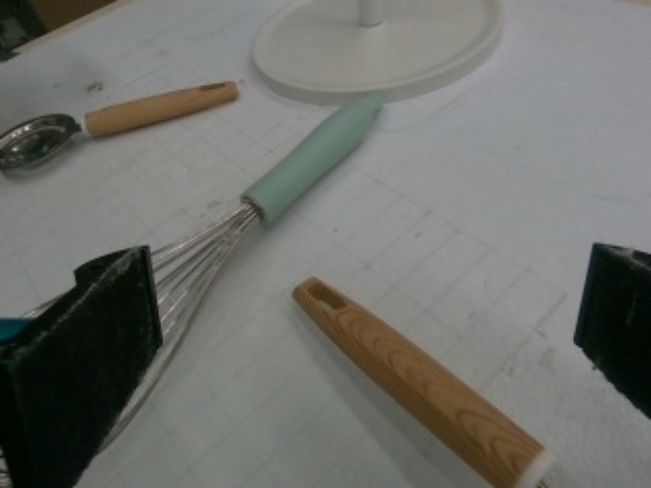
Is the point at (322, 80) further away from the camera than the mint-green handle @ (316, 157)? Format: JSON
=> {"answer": true}
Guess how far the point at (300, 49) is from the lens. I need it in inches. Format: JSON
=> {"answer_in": 14}
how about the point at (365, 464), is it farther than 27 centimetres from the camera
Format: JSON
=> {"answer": false}
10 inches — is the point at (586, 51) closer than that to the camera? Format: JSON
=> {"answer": false}
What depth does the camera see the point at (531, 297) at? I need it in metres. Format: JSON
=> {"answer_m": 0.20}
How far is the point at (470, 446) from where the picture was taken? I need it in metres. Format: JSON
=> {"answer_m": 0.14}
